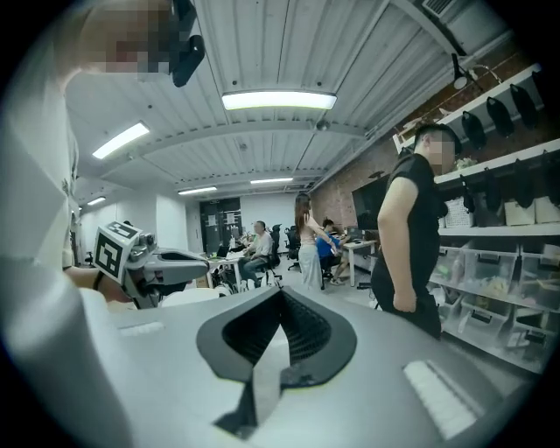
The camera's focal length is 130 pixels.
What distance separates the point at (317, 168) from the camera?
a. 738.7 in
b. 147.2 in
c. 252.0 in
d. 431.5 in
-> b
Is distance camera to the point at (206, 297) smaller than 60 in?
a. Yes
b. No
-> a
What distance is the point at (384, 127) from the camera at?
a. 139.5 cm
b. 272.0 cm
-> a
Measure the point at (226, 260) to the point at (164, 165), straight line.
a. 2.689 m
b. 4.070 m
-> a
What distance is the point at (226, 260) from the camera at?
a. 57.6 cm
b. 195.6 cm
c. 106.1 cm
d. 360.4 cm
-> b
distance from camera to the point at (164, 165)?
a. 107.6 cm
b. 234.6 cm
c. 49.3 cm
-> b
